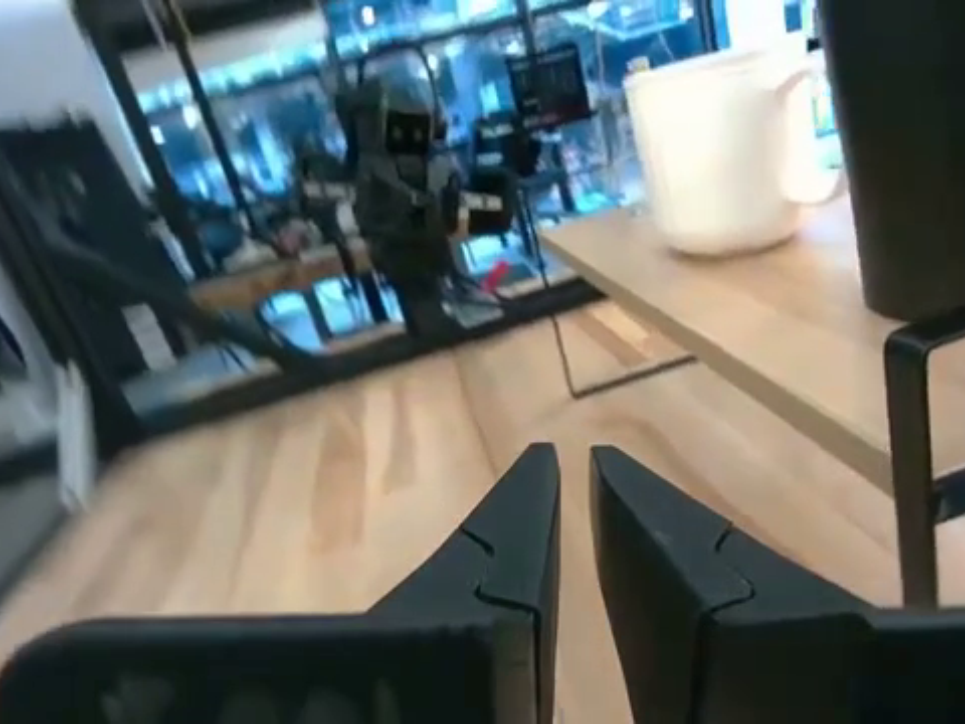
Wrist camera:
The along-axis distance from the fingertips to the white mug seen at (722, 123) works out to 0.204 meters.
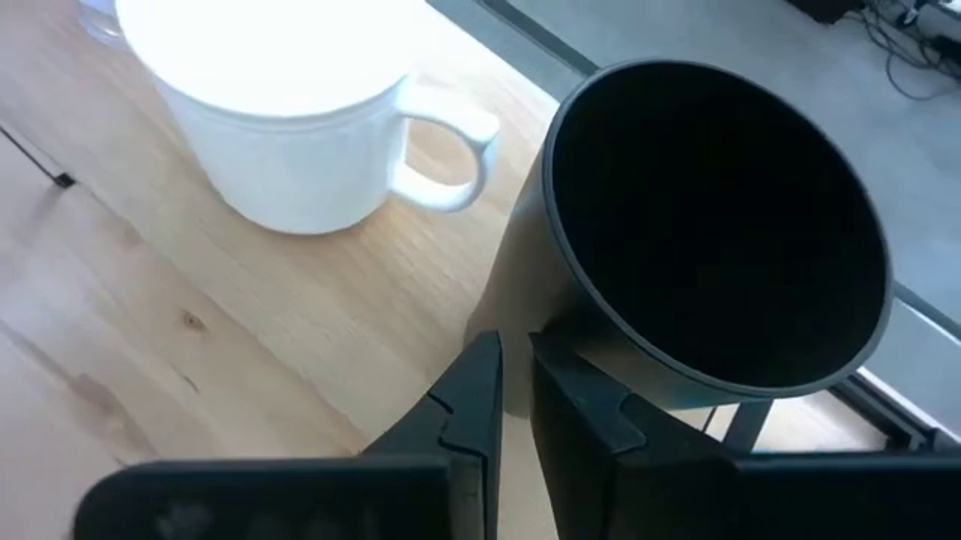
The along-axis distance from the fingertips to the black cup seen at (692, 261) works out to 0.047 meters.
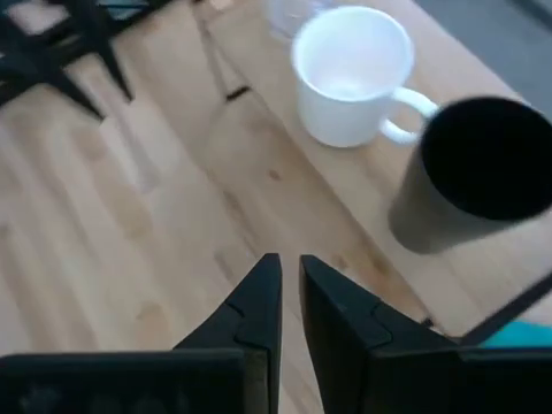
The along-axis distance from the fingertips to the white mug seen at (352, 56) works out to 0.250 meters.
